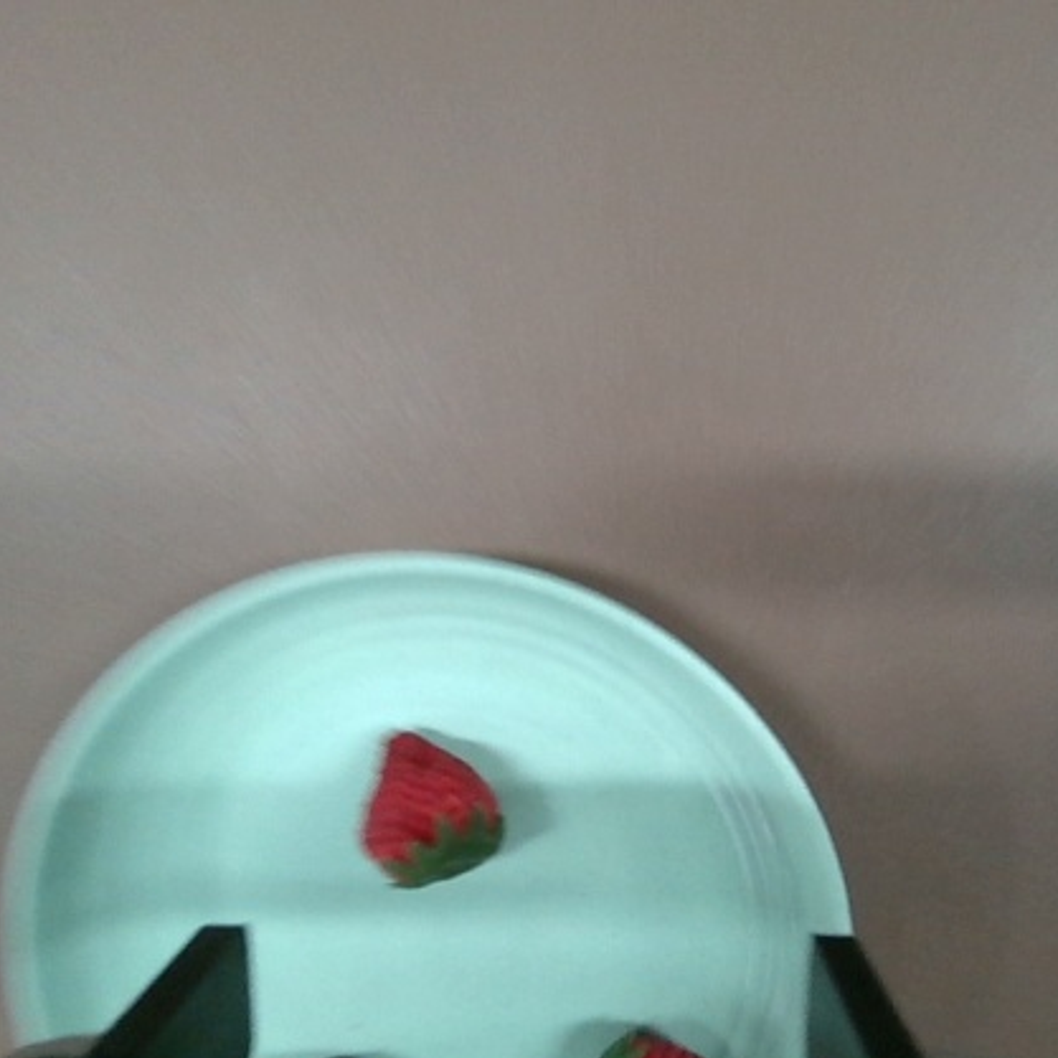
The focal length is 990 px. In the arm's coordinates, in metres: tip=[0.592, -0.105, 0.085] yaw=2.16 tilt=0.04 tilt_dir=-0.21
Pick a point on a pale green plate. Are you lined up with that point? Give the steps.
Pale green plate: at (610, 764)
Going straight down, the gripper lands at: (560, 833)
Error right in the image ≈ 0.013 m
Error up in the image ≈ 0.018 m
Image right, in the arm's axes = (cos(yaw), sin(yaw)) = (cos(2.16), sin(2.16)) = (-0.556, 0.831)
Image up, in the arm's axes = (-sin(yaw), cos(yaw)) = (-0.831, -0.556)
Move = error right * image right + error up * image up = 0.013 * (-0.556, 0.831) + 0.018 * (-0.831, -0.556) = (-0.022, 0.001) m
New position = tip + move = (0.592, -0.105) + (-0.022, 0.001) = (0.570, -0.104) m
Length of the move = sqrt((-0.022)^2 + 0.001^2) = 0.022 m
Lined up (within 0.02 m)? 0.022 >= 0.02, so no
